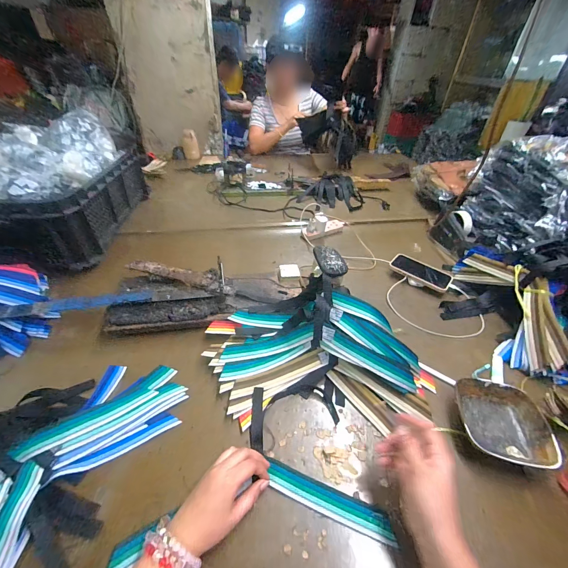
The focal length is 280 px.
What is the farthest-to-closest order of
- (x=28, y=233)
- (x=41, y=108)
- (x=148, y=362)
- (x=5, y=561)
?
(x=41, y=108) → (x=28, y=233) → (x=148, y=362) → (x=5, y=561)

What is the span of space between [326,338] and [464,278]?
481 millimetres

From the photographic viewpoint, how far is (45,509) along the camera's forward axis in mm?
354

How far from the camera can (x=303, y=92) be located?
159.3 cm

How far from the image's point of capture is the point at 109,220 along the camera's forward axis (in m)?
0.83

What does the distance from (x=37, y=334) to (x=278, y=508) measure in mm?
590

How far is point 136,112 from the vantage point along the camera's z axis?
148.8 cm

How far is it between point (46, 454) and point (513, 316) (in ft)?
2.88

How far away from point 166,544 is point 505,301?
2.465 ft

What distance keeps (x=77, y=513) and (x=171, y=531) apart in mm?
150

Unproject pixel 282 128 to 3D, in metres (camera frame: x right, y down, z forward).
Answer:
(-0.006, -0.892, 1.582)

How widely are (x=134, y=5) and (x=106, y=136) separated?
754mm

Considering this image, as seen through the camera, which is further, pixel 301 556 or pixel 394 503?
pixel 394 503

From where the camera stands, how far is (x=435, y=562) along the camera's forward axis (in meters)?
0.28

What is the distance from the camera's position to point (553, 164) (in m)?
0.66

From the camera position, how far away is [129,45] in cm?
128.5

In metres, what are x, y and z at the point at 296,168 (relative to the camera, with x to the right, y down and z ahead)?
(0.077, -0.707, 1.685)

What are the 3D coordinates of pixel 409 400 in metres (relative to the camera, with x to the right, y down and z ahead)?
(0.217, 0.201, 0.475)

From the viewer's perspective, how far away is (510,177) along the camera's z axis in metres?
0.75

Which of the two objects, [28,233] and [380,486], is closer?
[380,486]

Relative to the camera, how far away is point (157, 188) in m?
1.17

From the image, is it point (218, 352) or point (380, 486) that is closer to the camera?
point (380, 486)

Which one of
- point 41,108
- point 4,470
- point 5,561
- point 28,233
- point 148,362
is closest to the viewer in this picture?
point 5,561
